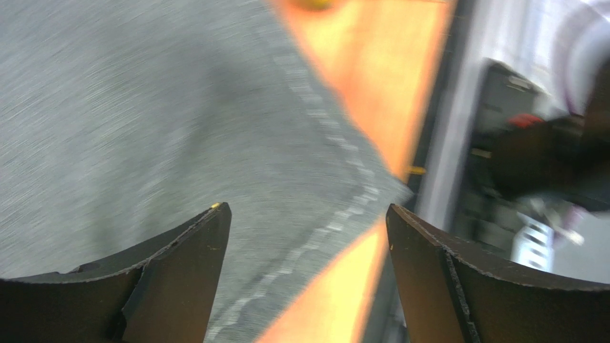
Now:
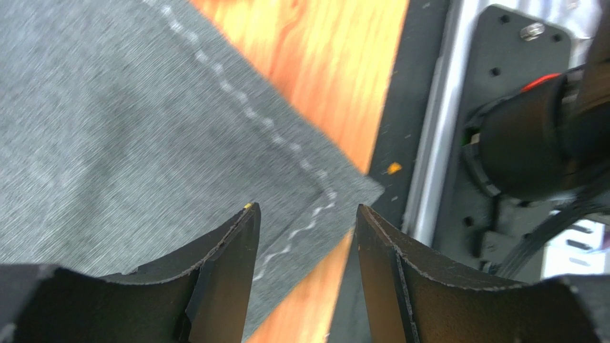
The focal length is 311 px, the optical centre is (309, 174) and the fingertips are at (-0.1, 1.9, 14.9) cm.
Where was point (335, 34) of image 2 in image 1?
[384, 60]
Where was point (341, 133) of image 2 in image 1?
[379, 139]
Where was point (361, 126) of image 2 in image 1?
[395, 135]
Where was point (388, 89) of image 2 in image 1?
[414, 110]
